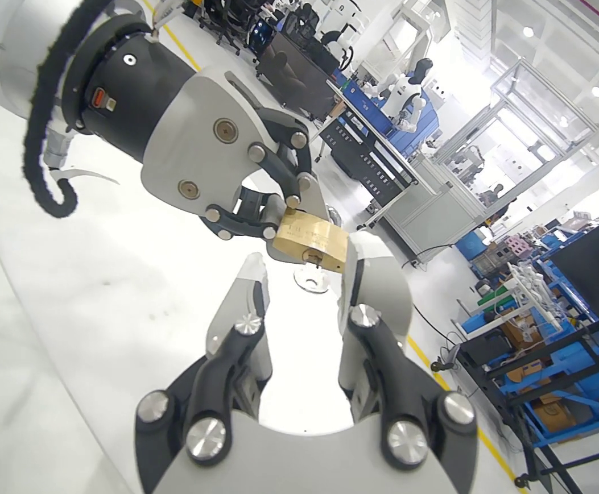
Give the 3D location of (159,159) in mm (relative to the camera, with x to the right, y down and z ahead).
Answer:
(-86, -55, 171)

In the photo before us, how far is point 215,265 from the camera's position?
42.7 centimetres

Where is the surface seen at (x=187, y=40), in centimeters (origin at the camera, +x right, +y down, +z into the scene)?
(-140.2, -263.2, 341.6)

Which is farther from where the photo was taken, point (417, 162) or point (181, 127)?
point (417, 162)

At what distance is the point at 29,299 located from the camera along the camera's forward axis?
0.829ft

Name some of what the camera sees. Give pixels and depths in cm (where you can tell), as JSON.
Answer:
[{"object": "lock", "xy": [309, 233]}, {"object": "silver key", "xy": [312, 278], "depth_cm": 55.6}]

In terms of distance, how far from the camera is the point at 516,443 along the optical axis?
1933mm

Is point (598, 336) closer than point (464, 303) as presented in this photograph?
Yes

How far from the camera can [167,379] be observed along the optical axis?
286 millimetres

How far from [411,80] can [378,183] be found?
123.4cm

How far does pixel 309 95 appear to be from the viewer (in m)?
3.914

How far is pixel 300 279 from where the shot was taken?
20.92 inches

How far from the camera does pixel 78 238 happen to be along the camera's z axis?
32.0cm

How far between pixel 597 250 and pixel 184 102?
1944 millimetres

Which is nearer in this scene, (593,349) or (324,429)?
(324,429)

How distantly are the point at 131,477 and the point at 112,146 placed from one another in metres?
0.463

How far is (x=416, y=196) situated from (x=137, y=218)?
2.987 meters

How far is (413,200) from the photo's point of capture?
2940 mm
